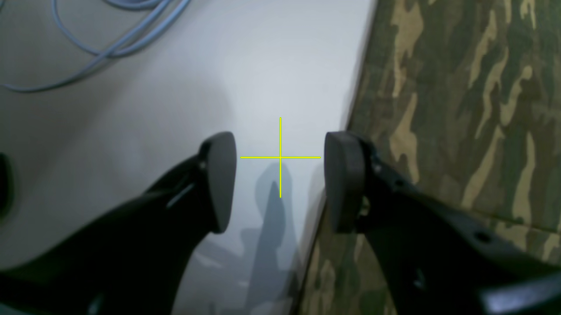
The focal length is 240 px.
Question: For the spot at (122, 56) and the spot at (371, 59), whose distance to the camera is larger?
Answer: spot at (122, 56)

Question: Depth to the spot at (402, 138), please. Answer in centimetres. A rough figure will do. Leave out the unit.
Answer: 17

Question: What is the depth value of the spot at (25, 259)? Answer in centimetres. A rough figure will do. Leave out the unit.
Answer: 21

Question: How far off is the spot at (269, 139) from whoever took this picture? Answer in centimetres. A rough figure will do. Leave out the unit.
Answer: 18

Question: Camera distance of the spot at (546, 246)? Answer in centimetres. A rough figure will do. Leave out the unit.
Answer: 15

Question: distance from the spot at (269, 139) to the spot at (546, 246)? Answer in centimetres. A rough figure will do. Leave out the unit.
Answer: 20

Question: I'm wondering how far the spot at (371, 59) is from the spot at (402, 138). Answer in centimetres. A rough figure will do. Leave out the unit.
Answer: 6

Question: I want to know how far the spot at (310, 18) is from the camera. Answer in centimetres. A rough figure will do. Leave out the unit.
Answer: 18

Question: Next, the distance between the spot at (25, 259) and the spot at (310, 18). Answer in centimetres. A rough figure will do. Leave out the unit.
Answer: 32

